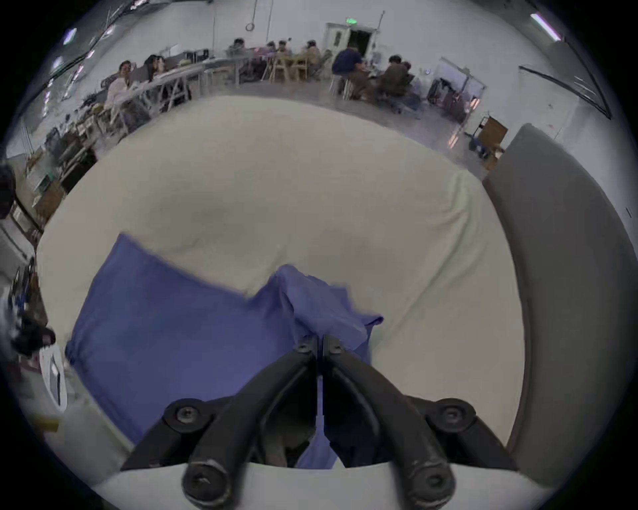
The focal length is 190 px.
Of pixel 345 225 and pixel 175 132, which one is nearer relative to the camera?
pixel 345 225

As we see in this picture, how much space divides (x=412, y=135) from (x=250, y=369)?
11.175 ft

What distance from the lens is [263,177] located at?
1.432 feet

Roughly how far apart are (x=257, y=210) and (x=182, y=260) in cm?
18.4

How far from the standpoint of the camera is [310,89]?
2892 millimetres

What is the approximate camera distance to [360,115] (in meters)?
2.369

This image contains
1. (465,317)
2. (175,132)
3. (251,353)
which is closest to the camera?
(251,353)

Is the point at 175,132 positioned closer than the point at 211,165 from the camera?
No

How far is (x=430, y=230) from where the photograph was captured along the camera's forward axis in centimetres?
44.1

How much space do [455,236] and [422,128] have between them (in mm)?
3830

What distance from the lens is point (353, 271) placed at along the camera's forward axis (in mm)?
341

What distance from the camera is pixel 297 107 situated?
776mm

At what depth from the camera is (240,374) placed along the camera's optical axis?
8.86 inches

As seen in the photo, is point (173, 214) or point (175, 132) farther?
point (175, 132)

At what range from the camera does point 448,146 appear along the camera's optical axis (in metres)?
2.683

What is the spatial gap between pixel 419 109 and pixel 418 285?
585.6 centimetres

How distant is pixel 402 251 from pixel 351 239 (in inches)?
4.68

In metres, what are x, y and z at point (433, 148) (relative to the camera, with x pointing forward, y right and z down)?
(2.325, 1.804, -1.689)

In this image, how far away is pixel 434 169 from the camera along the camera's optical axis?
660mm

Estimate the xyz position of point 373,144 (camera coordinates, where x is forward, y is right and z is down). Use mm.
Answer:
(649, 218, -439)

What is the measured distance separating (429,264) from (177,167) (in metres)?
0.732

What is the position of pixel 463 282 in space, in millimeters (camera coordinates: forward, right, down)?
(375, 357, 67)

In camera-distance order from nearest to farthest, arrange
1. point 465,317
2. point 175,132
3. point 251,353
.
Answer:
point 251,353 < point 465,317 < point 175,132
